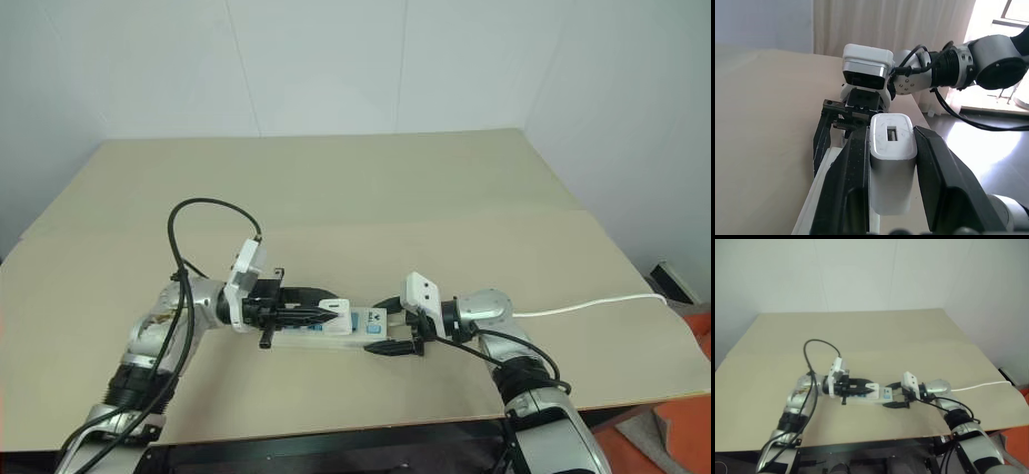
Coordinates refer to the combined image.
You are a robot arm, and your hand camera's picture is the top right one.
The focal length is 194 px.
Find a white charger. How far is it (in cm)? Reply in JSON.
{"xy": [892, 169], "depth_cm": 8.6}
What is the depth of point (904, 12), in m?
1.346
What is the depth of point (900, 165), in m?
0.084
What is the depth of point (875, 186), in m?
0.093
